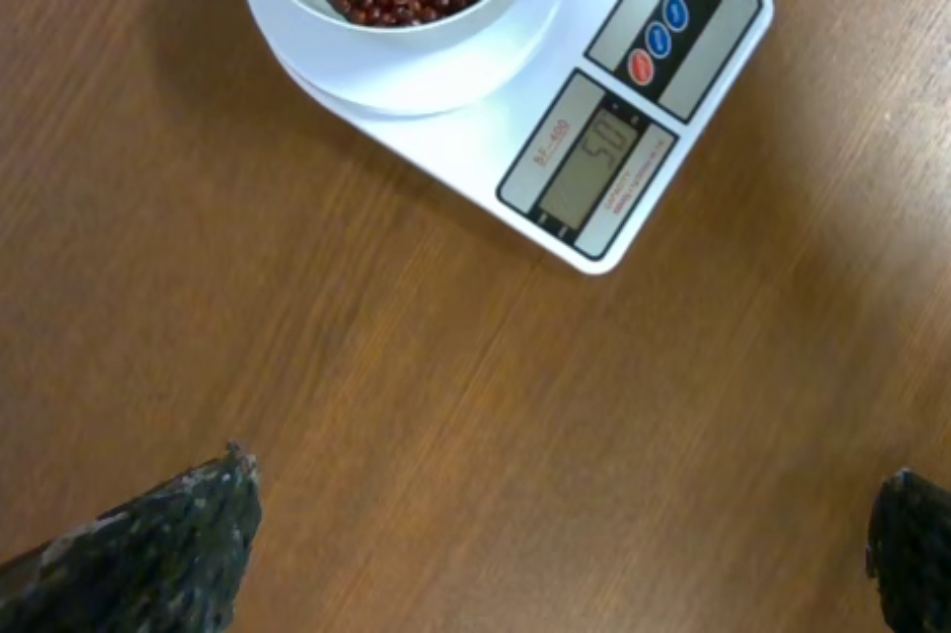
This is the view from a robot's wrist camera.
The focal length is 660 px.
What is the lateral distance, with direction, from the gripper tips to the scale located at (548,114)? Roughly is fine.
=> Left: 11 millimeters.
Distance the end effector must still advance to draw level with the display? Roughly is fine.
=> About 211 millimeters.
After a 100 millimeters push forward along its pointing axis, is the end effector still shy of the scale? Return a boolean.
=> True
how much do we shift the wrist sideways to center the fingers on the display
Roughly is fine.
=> Right: 7 millimeters.
